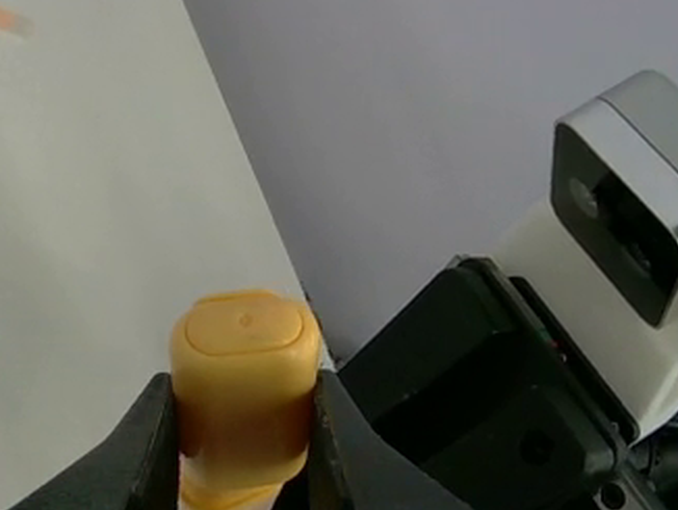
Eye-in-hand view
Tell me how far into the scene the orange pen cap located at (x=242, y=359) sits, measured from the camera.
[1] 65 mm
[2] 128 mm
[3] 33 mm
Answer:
[2]
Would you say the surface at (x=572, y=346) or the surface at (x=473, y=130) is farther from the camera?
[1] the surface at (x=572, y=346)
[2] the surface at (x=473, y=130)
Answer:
[2]
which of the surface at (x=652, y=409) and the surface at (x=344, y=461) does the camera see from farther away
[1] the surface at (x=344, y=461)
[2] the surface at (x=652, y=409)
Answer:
[2]
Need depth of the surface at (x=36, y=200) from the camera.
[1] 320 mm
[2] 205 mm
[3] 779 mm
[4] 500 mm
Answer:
[4]
